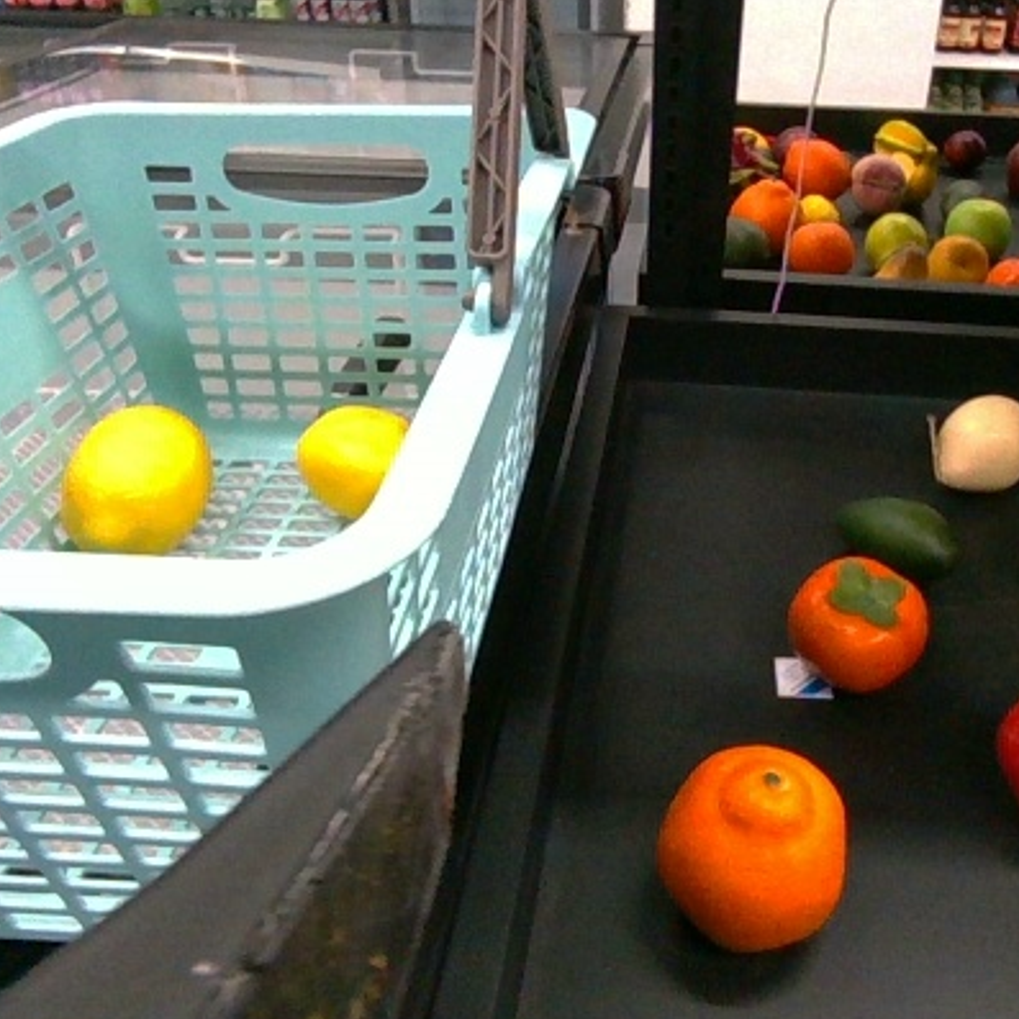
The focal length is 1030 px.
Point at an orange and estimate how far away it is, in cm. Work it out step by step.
Pixel: (750, 840)
Opposite edges: (752, 745), (752, 950)
Size in the image = 950 - 745 = 205 px
Actual size: about 9.1 cm
Depth = focal length * actual size / size in the image = 1030 * 9.1 / 205 = 45.7 cm
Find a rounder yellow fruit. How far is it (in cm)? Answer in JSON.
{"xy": [139, 468], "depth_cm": 46.5}
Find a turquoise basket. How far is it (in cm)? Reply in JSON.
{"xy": [55, 712], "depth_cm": 23.1}
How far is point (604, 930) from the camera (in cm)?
49.1
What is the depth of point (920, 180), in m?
1.40
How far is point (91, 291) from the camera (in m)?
0.52
